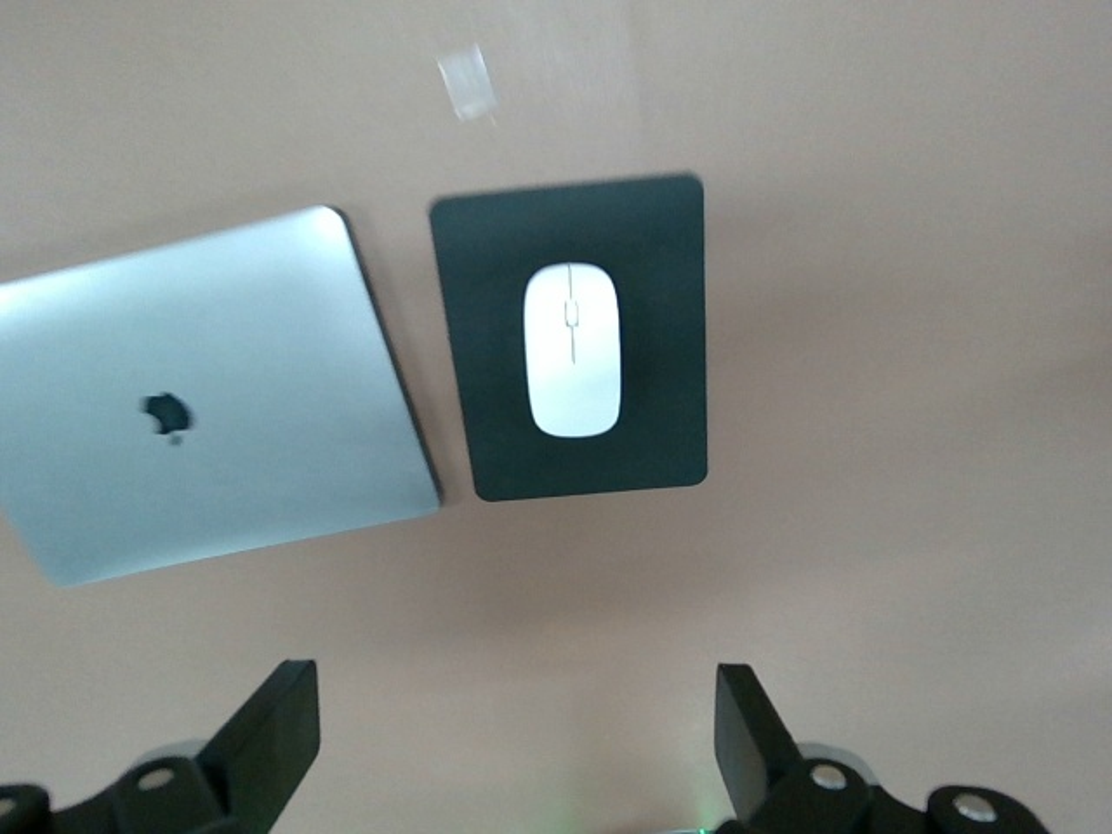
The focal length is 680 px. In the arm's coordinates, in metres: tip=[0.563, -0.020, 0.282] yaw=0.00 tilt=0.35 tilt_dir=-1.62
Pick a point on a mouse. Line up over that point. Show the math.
Mouse: pixel (574, 339)
Spot straight below the gripper: (550, 334)
Error right in the picture ≈ 0.014 m
Error up in the picture ≈ -0.003 m
Picture right, in the arm's axes = (cos(yaw), sin(yaw)) = (cos(0.00), sin(0.00)) = (1.000, 0.000)
Picture up, in the arm's axes = (-sin(yaw), cos(yaw)) = (0.000, 1.000)
Move = error right · picture right + error up · picture up = 0.014 · (1.000, 0.000) + (-0.003) · (0.000, 1.000) = (0.014, -0.003) m
Goal = tip + move = (0.563, -0.020) + (0.014, -0.003) = (0.577, -0.023) m
Distance to move = √(0.014² + (-0.003)²) = 0.014 m
Lined up before moving (within 0.02 m)? 0.014 < 0.02, so yes
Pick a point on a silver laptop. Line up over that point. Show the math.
Silver laptop: pixel (202, 400)
Spot straight below the gripper: (550, 334)
Error right in the picture ≈ -0.225 m
Error up in the picture ≈ -0.039 m
Picture right, in the arm's axes = (cos(yaw), sin(yaw)) = (cos(0.00), sin(0.00)) = (1.000, 0.000)
Picture up, in the arm's axes = (-sin(yaw), cos(yaw)) = (0.000, 1.000)
Move = error right · picture right + error up · picture up = -0.225 · (1.000, 0.000) + (-0.039) · (0.000, 1.000) = (-0.225, -0.039) m
Goal = tip + move = (0.563, -0.020) + (-0.225, -0.039) = (0.338, -0.059) m
Distance to move = √((-0.225)² + (-0.039)²) = 0.228 m
Lined up before moving (within 0.02 m)? 0.228 ≥ 0.02, so no
